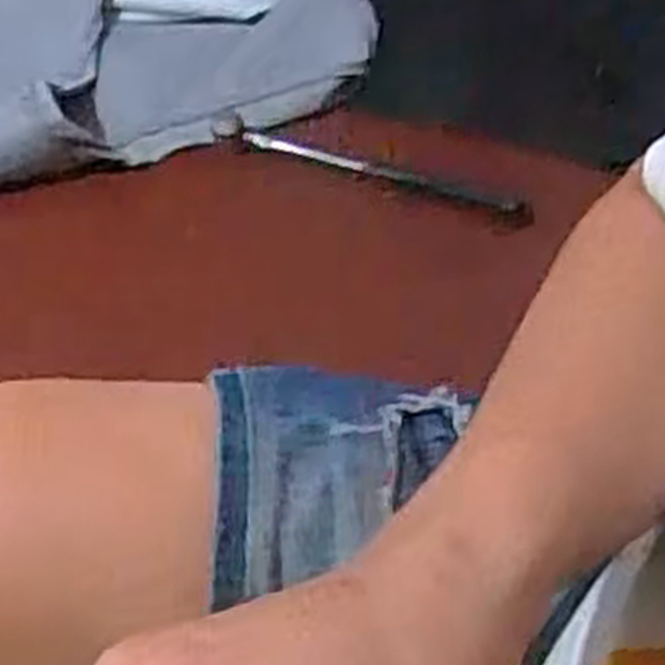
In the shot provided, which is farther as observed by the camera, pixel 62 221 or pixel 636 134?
pixel 636 134

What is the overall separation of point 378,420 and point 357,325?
523mm

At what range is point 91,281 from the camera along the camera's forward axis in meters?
1.002

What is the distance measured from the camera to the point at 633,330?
0.413 metres

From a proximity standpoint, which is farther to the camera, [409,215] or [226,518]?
[409,215]

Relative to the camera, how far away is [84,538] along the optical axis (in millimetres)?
459

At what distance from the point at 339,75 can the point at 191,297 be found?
23.8cm

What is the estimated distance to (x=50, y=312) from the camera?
0.993 m

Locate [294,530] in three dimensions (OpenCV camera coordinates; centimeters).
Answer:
(-1.3, 7.1, 45.8)

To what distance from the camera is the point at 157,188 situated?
1.036 m

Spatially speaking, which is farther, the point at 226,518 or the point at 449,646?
the point at 226,518

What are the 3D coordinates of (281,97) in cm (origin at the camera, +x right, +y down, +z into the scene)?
(-4.4, -20.4, 107.7)

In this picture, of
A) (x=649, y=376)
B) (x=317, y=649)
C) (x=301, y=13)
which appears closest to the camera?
(x=317, y=649)

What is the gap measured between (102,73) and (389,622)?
2.826 ft

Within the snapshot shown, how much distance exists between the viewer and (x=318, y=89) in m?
1.077

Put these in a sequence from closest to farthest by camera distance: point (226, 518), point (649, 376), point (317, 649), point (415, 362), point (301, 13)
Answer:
point (317, 649) < point (649, 376) < point (226, 518) < point (415, 362) < point (301, 13)

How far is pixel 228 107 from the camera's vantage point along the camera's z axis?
3.529 ft

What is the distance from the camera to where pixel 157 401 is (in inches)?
20.07

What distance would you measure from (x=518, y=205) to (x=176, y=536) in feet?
2.019

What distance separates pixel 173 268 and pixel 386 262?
0.564ft

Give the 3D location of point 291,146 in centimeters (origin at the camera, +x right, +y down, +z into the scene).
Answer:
(-3.5, -16.0, 106.7)

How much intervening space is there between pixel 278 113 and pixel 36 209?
21.7 centimetres

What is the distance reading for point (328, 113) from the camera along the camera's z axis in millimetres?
1076
